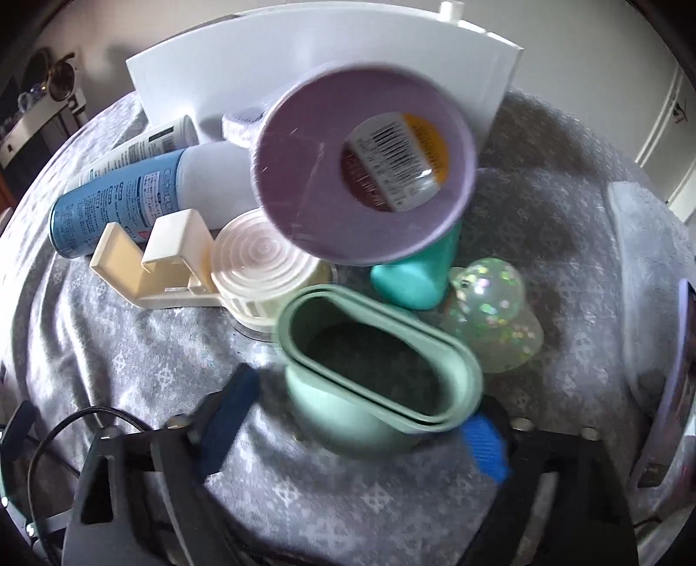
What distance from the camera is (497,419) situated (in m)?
0.072

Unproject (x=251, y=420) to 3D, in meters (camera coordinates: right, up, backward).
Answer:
(-0.040, -0.053, -0.099)

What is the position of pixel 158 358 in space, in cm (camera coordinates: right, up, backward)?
(-9.5, -3.2, -10.9)

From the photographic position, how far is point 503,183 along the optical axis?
0.537 feet

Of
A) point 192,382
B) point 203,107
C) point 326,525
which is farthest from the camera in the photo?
point 203,107

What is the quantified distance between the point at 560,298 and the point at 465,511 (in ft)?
0.419

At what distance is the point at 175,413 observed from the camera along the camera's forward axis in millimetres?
98

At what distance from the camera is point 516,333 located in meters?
0.094

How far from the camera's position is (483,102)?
124mm

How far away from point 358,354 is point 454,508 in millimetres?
84

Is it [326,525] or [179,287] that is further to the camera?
[179,287]

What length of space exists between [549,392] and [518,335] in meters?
0.047

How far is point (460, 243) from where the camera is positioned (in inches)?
5.45

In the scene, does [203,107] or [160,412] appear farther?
[203,107]

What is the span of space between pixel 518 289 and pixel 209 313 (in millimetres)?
137

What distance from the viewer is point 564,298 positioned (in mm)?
124

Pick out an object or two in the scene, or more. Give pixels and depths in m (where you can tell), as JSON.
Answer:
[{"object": "lilac cup", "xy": [361, 161]}, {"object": "phone", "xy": [670, 383]}, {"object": "glittery clear duck", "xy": [492, 318]}, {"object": "blue spray can", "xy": [126, 196], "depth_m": 0.113}, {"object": "white box", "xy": [322, 57]}, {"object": "cream suction hook", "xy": [209, 266], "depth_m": 0.105}]

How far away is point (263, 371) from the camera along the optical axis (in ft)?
0.358
